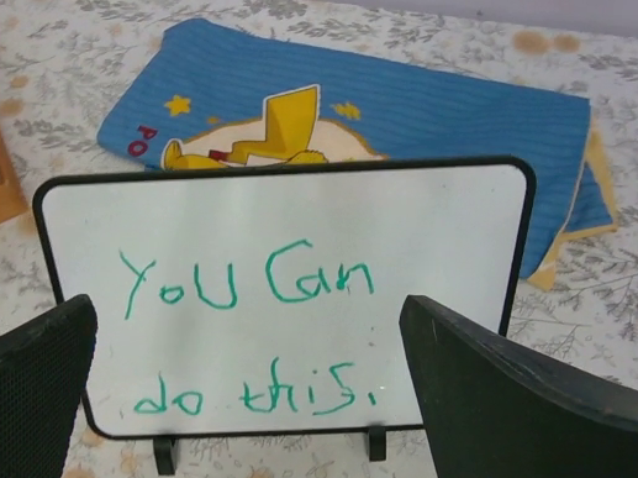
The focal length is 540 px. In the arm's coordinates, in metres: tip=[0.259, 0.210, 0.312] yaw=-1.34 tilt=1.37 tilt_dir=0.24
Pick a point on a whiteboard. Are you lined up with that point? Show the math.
Whiteboard: at (452, 248)
Where the gripper would land, going straight down: (279, 452)
Offset right in the image ≈ 0.113 m
Offset up in the image ≈ 0.099 m
Image right, in the arm's axes = (cos(yaw), sin(yaw)) = (cos(-1.34), sin(-1.34)) = (0.229, -0.973)
Image up, in the arm's axes = (-sin(yaw), cos(yaw)) = (0.973, 0.229)
Move = offset right × image right + offset up × image up = 0.113 × (0.229, -0.973) + 0.099 × (0.973, 0.229) = (0.122, -0.087) m
Target = tip + move = (0.259, 0.210) + (0.122, -0.087) = (0.381, 0.123) m
Distance to move = √(0.122² + (-0.087)²) = 0.150 m
Lined up (within 0.02 m)? 0.150 ≥ 0.02, so no
